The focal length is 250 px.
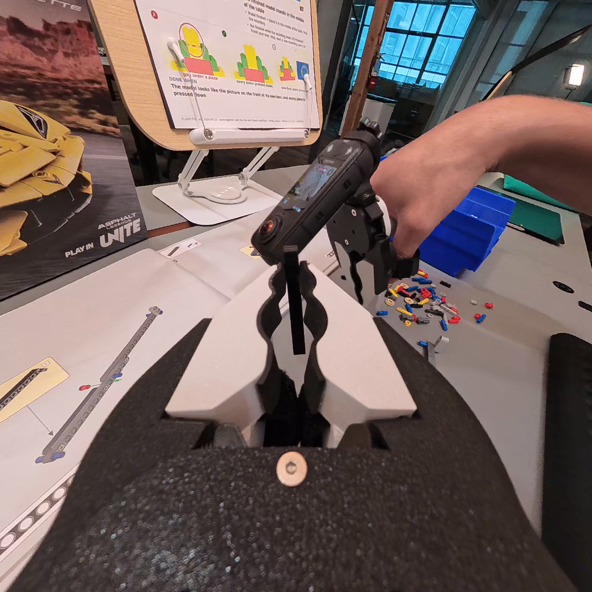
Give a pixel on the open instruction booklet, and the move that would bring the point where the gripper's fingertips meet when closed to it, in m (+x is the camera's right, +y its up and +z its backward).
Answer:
[96, 320], offset (-0.191, -0.038, -0.085)

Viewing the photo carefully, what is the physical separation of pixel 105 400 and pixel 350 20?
6832mm

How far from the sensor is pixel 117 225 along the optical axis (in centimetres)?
30.9

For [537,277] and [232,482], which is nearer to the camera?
[232,482]

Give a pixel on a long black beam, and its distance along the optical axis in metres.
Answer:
[295,304], 0.148 metres

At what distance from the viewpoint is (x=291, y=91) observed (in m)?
0.407

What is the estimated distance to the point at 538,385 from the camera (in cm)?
28.4

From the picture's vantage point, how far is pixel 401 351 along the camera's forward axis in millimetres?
82

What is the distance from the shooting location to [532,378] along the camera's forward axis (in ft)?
0.956

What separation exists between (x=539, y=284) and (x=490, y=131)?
1.446 ft

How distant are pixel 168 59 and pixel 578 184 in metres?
0.409

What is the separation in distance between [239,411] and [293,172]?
2.430ft

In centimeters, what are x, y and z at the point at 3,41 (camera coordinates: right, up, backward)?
(-21.4, 18.6, -18.2)

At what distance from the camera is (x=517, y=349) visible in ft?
1.060

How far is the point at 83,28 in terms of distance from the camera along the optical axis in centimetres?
21.5

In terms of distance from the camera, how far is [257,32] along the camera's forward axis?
34.6cm

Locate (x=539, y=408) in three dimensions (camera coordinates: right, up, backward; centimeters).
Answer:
(25.6, -11.8, -26.1)

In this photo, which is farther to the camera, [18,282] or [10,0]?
[18,282]

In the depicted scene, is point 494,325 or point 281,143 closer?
point 494,325
